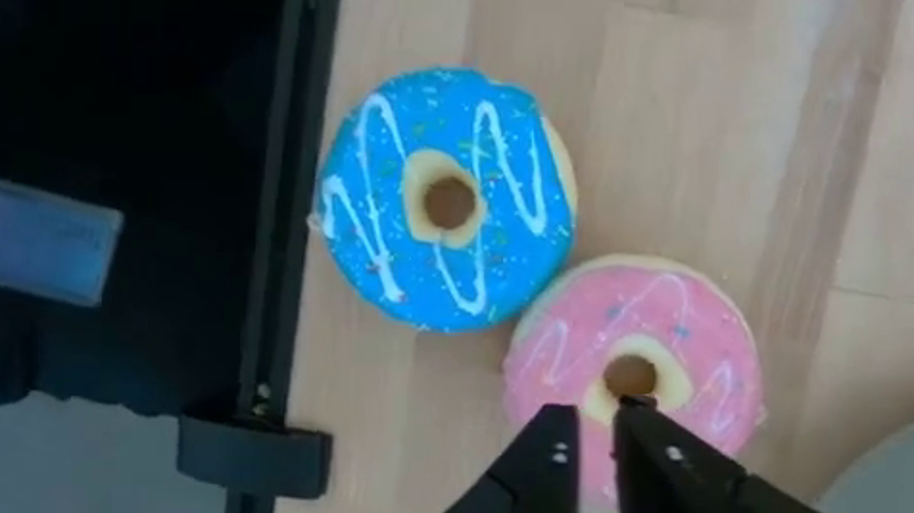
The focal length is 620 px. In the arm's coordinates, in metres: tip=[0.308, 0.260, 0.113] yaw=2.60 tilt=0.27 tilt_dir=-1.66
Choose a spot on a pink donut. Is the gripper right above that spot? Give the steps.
Pink donut: pixel (636, 308)
Where the gripper would land: (600, 340)
Gap right in the image ≈ 0.010 m
Gap up in the image ≈ 0.010 m
Image right, in the arm's axes = (cos(yaw), sin(yaw)) = (cos(2.60), sin(2.60)) = (-0.857, 0.516)
Image up, in the arm's axes = (-sin(yaw), cos(yaw)) = (-0.516, -0.857)
Move = gap right × image right + gap up × image up = 0.010 × (-0.857, 0.516) + 0.010 × (-0.516, -0.857) = (-0.014, -0.003) m
Target = tip + move = (0.308, 0.260) + (-0.014, -0.003) = (0.294, 0.257) m
Distance to move = √((-0.014)² + (-0.003)²) = 0.014 m
Lined up (within 0.02 m)? 0.014 < 0.02, so yes
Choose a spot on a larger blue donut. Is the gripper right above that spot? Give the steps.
Larger blue donut: pixel (444, 123)
Where the gripper would land: (600, 340)
Gap right in the image ≈ -0.048 m
Gap up in the image ≈ 0.064 m
Image right, in the arm's axes = (cos(yaw), sin(yaw)) = (cos(2.60), sin(2.60)) = (-0.857, 0.516)
Image up, in the arm's axes = (-sin(yaw), cos(yaw)) = (-0.516, -0.857)
Move = gap right × image right + gap up × image up = -0.048 × (-0.857, 0.516) + 0.064 × (-0.516, -0.857) = (0.008, -0.080) m
Target = tip + move = (0.308, 0.260) + (0.008, -0.080) = (0.316, 0.180) m
Distance to move = √(0.008² + (-0.080)²) = 0.080 m
Lined up (within 0.02 m)? 0.080 ≥ 0.02, so no
